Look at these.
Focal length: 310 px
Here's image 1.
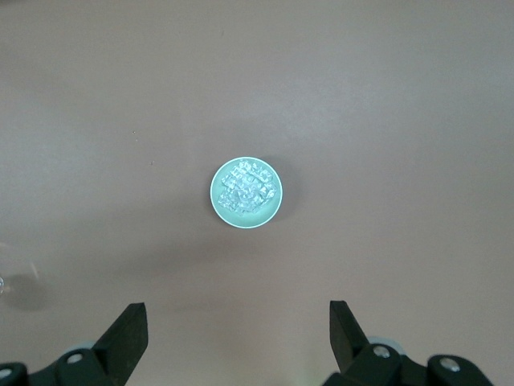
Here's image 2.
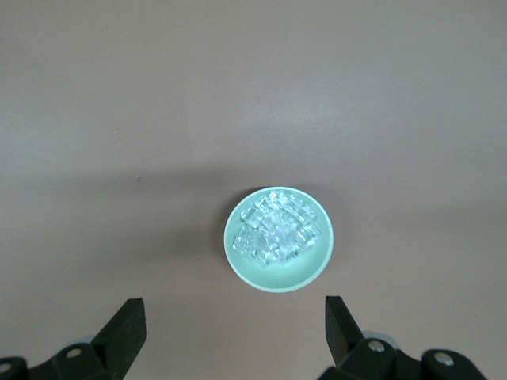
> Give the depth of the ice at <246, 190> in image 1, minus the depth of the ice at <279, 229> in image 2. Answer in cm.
20.4 centimetres
